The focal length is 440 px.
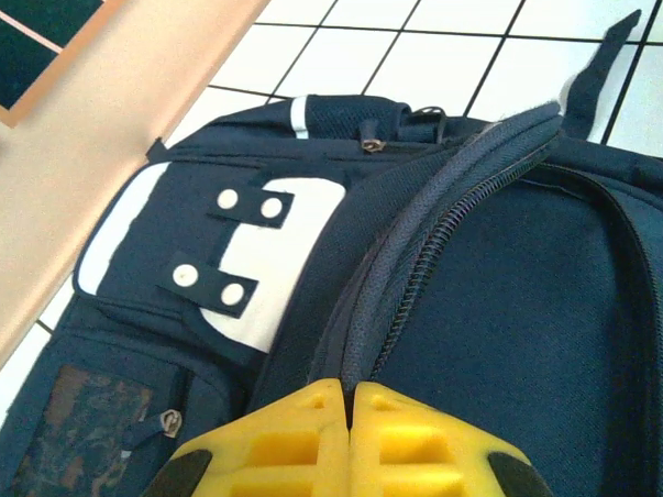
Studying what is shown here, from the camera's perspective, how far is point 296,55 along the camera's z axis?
1.504ft

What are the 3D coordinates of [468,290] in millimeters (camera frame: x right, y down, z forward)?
(61, 19, 193)

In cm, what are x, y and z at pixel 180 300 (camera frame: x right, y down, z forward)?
(-9.2, 3.2, 26.6)

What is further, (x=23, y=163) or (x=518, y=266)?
(x=23, y=163)

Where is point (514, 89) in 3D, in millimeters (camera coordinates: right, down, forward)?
(143, -124, 336)

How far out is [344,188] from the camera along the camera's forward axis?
0.260 m

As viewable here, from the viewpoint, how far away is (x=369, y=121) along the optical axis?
0.287 metres

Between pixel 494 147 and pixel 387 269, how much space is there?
5.9 cm

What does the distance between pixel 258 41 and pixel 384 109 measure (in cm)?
28.1

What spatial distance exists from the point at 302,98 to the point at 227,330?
6.73 inches

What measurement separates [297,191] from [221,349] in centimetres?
10.4

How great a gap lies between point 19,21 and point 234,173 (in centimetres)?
25.6

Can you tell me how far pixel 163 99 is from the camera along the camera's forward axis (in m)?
0.495

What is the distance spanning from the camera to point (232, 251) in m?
0.271

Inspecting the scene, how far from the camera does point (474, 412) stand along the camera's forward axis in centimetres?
17.0

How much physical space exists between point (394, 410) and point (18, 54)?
1.507 feet

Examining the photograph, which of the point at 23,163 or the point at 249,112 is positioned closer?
the point at 249,112

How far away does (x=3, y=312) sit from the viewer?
0.426m

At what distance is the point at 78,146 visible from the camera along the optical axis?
0.439 metres

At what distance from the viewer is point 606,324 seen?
16.9 cm

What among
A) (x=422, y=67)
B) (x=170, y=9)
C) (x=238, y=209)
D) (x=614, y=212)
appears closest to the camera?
(x=614, y=212)

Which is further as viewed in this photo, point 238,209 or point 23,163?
point 23,163

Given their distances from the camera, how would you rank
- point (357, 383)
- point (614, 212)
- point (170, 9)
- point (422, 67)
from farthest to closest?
point (170, 9)
point (422, 67)
point (614, 212)
point (357, 383)
